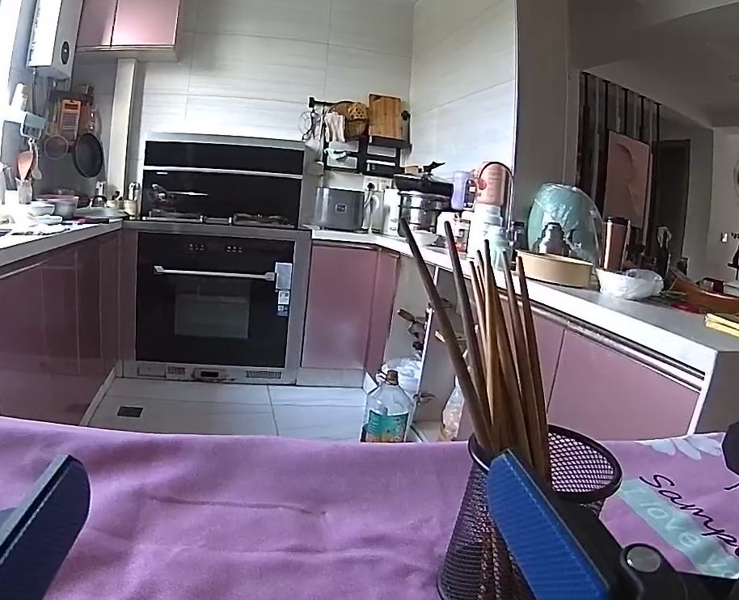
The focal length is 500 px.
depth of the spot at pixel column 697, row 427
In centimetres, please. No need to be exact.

65 centimetres

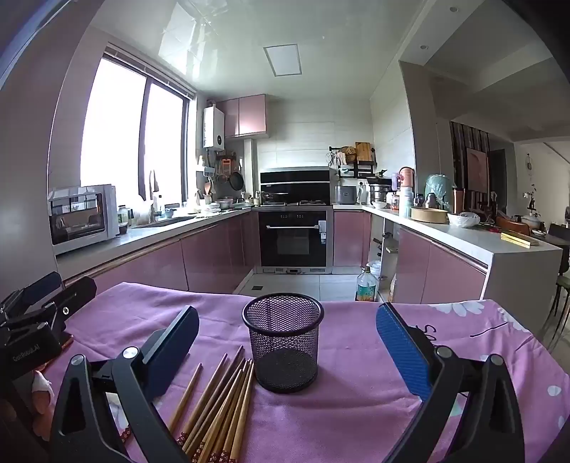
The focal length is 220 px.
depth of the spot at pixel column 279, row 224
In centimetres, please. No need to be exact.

234 centimetres

